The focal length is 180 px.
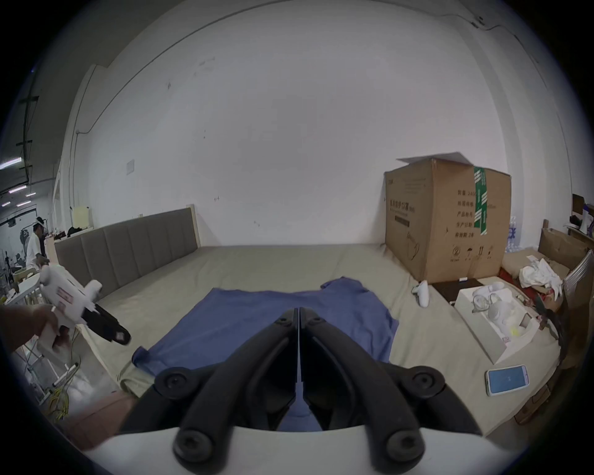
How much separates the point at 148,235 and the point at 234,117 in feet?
3.468

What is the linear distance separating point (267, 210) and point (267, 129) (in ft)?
1.964

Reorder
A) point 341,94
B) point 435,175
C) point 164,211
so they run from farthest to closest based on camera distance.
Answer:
point 164,211 > point 341,94 > point 435,175

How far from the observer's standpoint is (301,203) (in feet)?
3.922

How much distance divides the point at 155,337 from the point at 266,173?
113.5 cm

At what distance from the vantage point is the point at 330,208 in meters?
1.169

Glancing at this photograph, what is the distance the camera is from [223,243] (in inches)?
54.26

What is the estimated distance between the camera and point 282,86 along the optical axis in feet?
3.234

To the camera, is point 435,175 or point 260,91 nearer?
point 435,175

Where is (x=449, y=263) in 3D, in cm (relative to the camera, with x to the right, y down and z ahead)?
(61.7, 10.2, 52.7)

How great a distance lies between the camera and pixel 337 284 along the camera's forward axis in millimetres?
630

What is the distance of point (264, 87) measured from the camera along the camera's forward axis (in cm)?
100.4

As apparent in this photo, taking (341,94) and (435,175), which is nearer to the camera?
(435,175)

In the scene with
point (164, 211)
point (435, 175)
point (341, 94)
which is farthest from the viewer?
point (164, 211)

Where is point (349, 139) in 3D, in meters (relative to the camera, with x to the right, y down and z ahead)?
(0.354, -0.660, 1.026)

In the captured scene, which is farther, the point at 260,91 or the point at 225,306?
the point at 260,91

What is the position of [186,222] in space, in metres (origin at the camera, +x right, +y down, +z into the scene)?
(-0.893, -0.121, 1.236)

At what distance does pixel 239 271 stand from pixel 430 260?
33.86 inches

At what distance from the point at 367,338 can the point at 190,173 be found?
1.643m

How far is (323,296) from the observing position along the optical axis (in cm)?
56.4

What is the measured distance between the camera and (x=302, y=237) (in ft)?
4.103

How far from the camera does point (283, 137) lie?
109.5 centimetres

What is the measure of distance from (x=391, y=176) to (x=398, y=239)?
1.246ft
